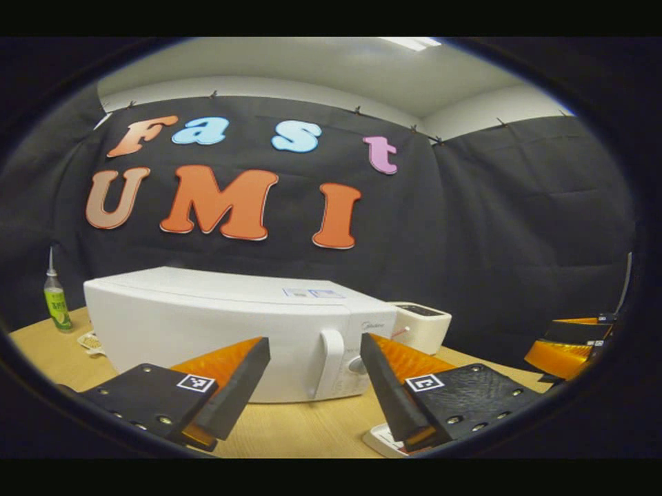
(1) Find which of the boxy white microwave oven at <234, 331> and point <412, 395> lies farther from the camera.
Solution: Checking the boxy white microwave oven at <234, 331> against point <412, 395>, the farther from the camera turns out to be the boxy white microwave oven at <234, 331>.
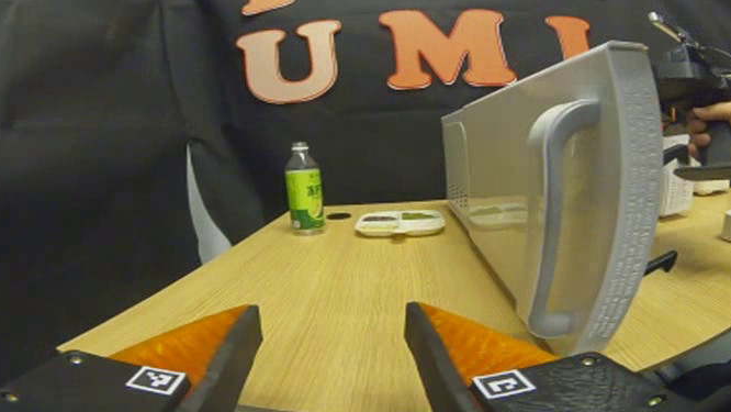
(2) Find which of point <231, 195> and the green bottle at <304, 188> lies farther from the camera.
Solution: Checking point <231, 195> against the green bottle at <304, 188>, the farther from the camera turns out to be point <231, 195>.
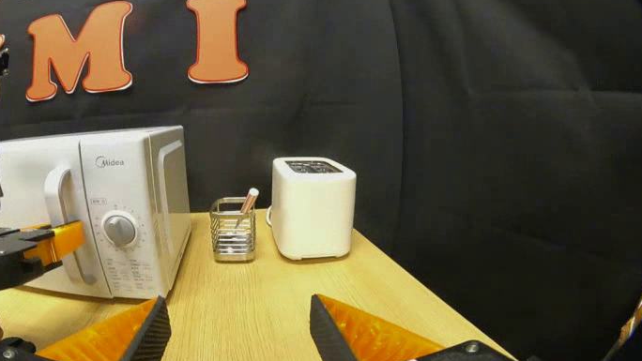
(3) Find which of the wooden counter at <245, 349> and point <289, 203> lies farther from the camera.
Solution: Checking the wooden counter at <245, 349> against point <289, 203>, the farther from the camera turns out to be point <289, 203>.
